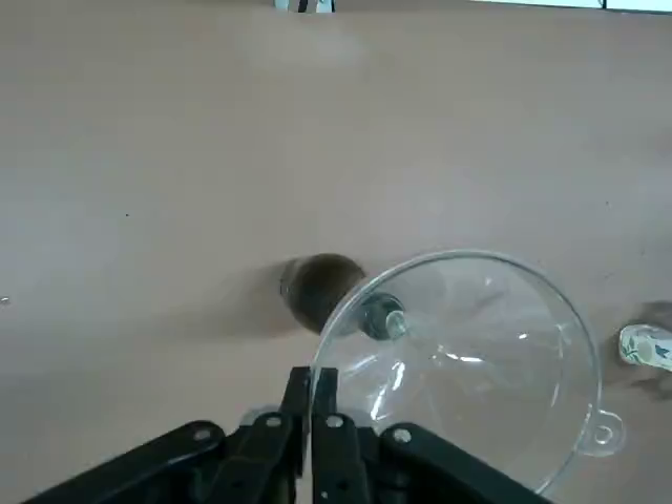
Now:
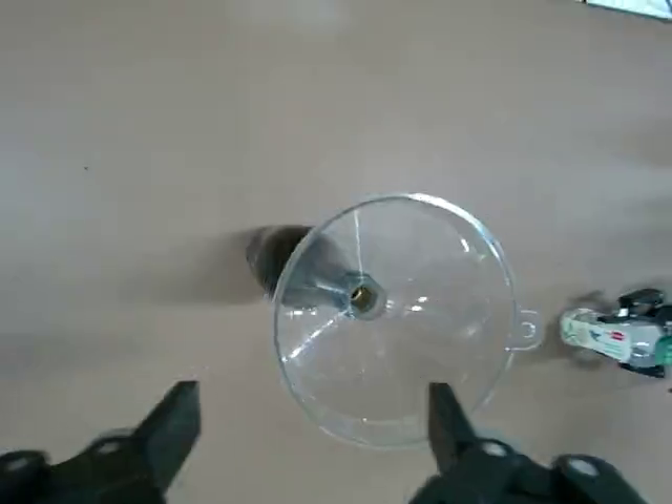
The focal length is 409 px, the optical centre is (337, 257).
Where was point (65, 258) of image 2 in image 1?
[109, 301]
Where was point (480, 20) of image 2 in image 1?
[496, 38]
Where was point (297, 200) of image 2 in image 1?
[326, 229]
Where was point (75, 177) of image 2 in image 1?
[116, 224]
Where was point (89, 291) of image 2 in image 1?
[132, 331]
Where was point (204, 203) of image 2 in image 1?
[235, 239]
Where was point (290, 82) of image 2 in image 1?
[311, 117]
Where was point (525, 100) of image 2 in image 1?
[552, 110]
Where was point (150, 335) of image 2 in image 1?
[190, 372]
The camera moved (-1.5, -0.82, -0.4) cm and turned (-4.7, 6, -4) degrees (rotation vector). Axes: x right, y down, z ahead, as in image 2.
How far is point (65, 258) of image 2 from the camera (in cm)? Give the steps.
In image 1: (109, 301)
Lens distortion: small
Without the rotation = (109, 301) rotated by (4.7, -6, 4) degrees = (49, 251)
Parallax in x = 49 - 65 = -16 px
Pixels from centre = 49 - 337 = -288 px
Depth = (focal length · move right - pixels from centre · move ahead) / parallax = (409 · (-1.5) - (-288) · (-0.4)) / (-16) = (-613.5 - 115.2) / (-16) = -728.7 / (-16) = 45.5 cm
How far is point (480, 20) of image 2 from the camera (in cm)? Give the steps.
In image 1: (496, 38)
Lens distortion: small
Without the rotation = (496, 38) rotated by (4.7, -6, 4) degrees = (471, 13)
Parallax in x = 471 - 480 = -9 px, too small to triangulate
Depth by eye ≈ 59.5 cm
